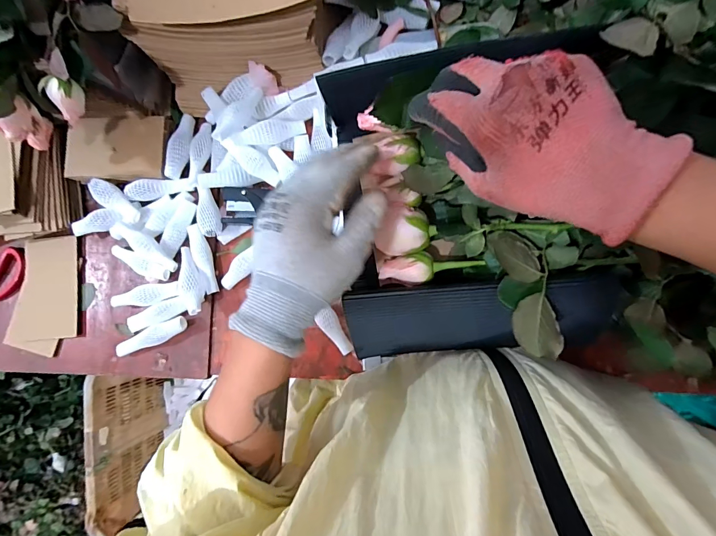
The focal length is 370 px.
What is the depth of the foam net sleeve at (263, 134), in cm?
46.4
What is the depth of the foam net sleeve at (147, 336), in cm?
48.1
